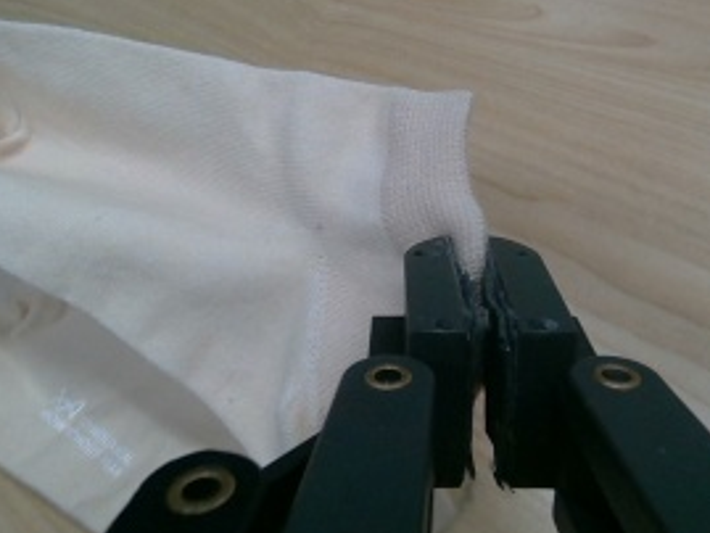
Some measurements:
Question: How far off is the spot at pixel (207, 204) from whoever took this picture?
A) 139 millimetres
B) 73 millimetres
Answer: A) 139 millimetres

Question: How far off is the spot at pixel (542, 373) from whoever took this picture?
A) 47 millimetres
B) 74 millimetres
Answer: B) 74 millimetres

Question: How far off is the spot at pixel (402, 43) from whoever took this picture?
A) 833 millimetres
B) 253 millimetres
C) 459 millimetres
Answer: B) 253 millimetres

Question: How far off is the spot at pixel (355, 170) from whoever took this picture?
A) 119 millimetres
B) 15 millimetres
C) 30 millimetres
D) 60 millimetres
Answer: A) 119 millimetres

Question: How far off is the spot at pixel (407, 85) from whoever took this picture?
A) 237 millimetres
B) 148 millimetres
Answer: A) 237 millimetres

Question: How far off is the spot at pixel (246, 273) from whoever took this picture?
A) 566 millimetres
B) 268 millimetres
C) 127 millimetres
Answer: C) 127 millimetres

